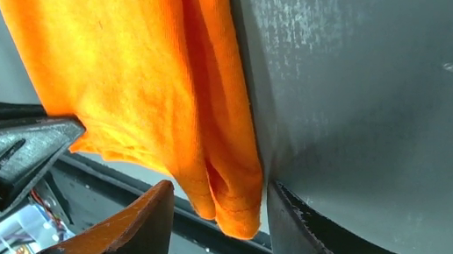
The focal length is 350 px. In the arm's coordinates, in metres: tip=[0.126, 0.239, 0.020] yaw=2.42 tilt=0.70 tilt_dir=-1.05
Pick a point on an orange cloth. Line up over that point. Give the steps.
Orange cloth: at (117, 14)
Spot straight below the gripper: (220, 186)
Gap right in the image: about -0.048 m
Gap up in the image: about 0.065 m
Image right, in the arm's axes = (cos(yaw), sin(yaw)) = (cos(2.42), sin(2.42)) = (-0.751, 0.661)
Image up, in the arm's axes = (-sin(yaw), cos(yaw)) = (-0.661, -0.751)
Move = gap right * image right + gap up * image up = -0.048 * (-0.751, 0.661) + 0.065 * (-0.661, -0.751) = (-0.007, -0.081) m
Target = tip + move = (0.126, 0.239) + (-0.007, -0.081) = (0.119, 0.158) m
Distance to move = sqrt((-0.007)^2 + (-0.081)^2) = 0.081 m
Already lined up (within 0.02 m)? 0.081 >= 0.02, so no
